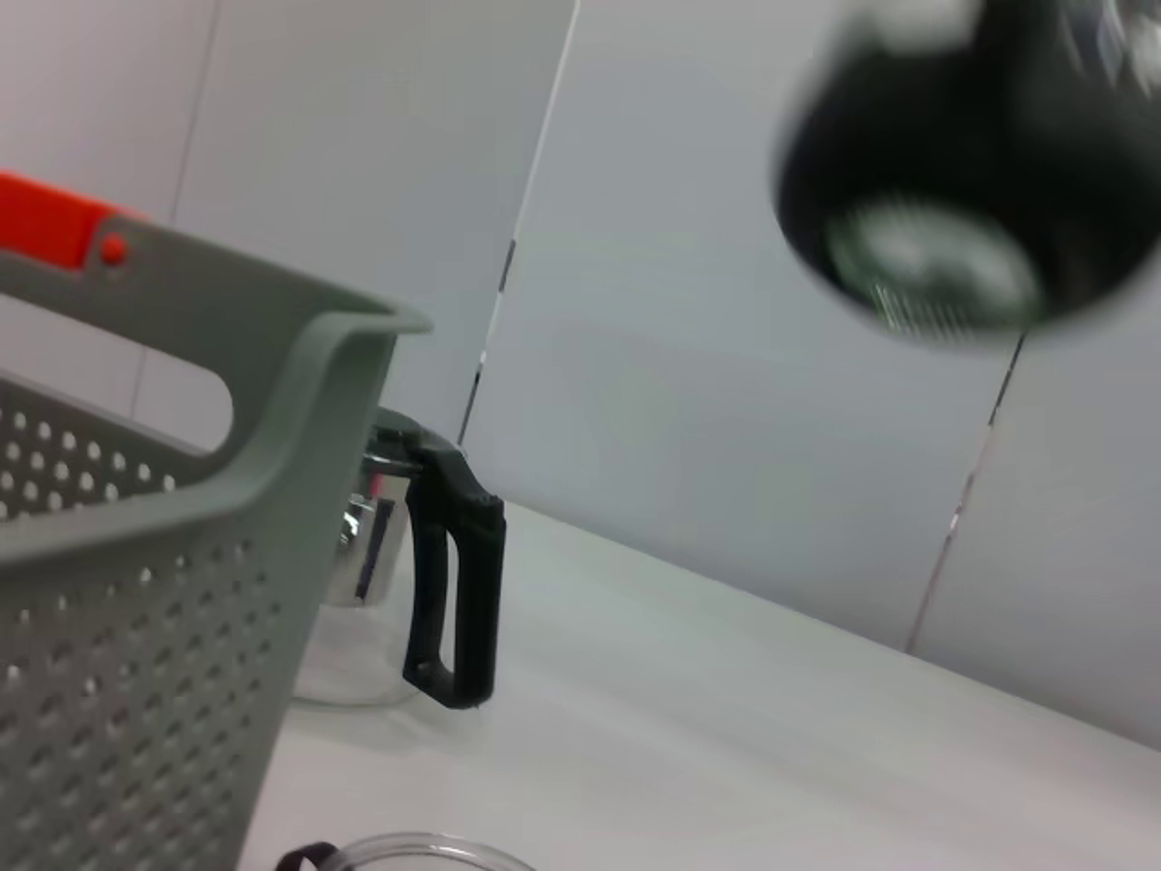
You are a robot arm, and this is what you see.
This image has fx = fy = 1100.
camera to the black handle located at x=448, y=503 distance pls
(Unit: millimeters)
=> It's roughly 463mm from the lens.
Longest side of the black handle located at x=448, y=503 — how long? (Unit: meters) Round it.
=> About 0.11m.
